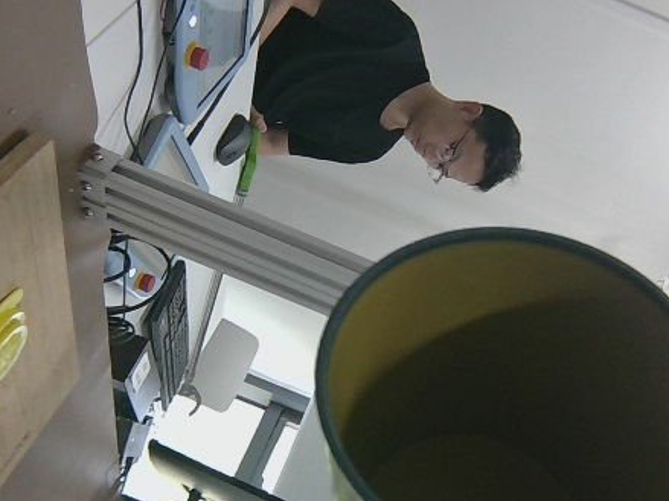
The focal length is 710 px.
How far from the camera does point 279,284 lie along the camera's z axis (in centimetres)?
60.6

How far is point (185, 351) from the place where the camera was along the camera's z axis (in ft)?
5.426

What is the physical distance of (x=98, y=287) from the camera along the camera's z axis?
29.23 inches

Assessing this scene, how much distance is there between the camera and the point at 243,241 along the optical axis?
59.1 cm

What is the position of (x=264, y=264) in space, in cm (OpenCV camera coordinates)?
(-5.8, 1.2, 59.9)

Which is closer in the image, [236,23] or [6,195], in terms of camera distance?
[6,195]

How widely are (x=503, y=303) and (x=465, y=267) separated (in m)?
0.016

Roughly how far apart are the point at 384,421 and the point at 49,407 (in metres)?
0.601

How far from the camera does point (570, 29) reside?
2348 millimetres

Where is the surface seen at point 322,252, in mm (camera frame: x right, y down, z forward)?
(-10, 1, 588)

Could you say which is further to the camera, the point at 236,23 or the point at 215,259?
the point at 236,23

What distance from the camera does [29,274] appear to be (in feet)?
1.847

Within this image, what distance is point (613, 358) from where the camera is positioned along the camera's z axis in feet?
0.529

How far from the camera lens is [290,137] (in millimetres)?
1922

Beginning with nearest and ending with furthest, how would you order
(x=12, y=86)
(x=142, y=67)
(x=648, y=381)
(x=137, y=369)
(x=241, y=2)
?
(x=648, y=381) < (x=12, y=86) < (x=142, y=67) < (x=241, y=2) < (x=137, y=369)

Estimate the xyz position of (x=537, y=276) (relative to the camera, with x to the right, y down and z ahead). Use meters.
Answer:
(0.047, 0.006, 0.162)

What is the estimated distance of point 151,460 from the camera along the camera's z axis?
45.51 inches

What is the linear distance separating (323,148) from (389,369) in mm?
1764

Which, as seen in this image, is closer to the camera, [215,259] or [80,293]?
[215,259]

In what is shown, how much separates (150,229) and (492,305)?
19.37 inches

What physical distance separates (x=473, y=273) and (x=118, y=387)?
3.480 feet

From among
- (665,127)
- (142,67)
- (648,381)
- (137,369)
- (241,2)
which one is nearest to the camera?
(648,381)

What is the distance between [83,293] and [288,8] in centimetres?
108.5
